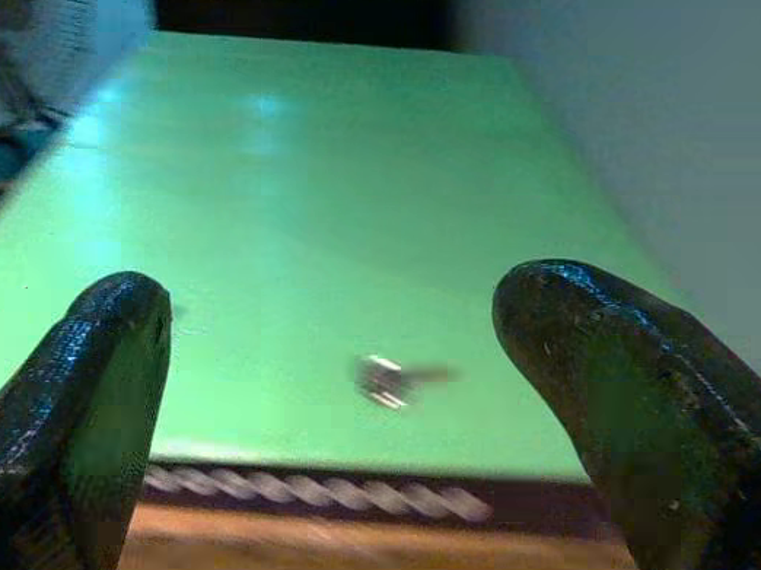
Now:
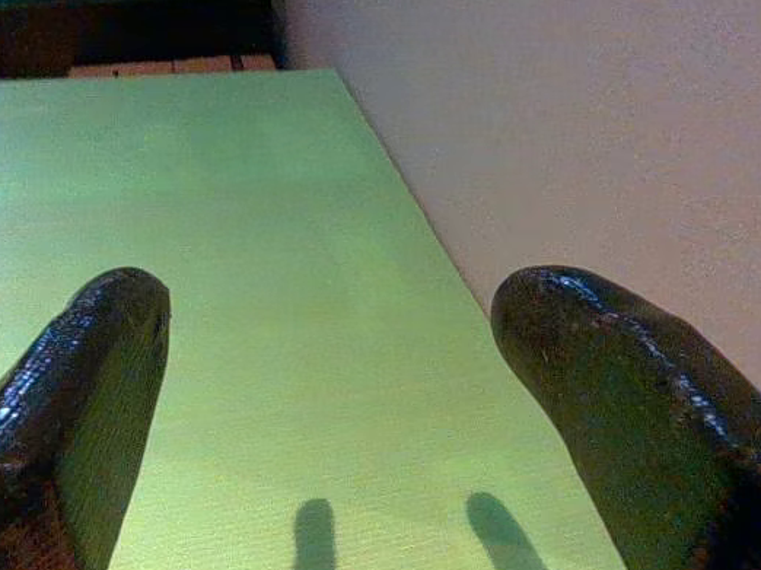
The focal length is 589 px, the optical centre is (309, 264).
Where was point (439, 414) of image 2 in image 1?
hidden
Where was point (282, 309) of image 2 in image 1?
[459, 193]
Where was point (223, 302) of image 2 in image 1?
[416, 183]
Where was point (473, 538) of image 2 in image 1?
hidden
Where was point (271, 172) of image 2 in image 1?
[451, 115]
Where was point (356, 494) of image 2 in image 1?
hidden
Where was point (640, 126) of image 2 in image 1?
out of view
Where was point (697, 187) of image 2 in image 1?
out of view
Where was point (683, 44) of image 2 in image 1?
out of view
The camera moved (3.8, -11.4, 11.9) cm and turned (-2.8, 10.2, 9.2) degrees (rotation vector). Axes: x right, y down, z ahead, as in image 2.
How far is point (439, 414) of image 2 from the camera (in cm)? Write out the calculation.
Same point in image 1: hidden, so can't triangulate
Depth by eye ≈ 28.3 cm
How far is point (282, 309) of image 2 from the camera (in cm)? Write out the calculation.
Same point in image 1: (459, 193)
Lens distortion: small
Corrected for the turn = (459, 193) rotated by (2.8, -10.2, -9.2) degrees = (337, 152)
Disparity in y = 152 − 309 = -157 px
Pixels from centre = 152 − 264 = -112 px
Depth = (focal length × move down − pixels from centre × move ahead) / disparity = (589 × (-11.4) − (-112) × 11.9) / (-157) = (-6714.6 − (-1332.8)) / (-157) = -5381.8 / (-157) = 34.3 cm
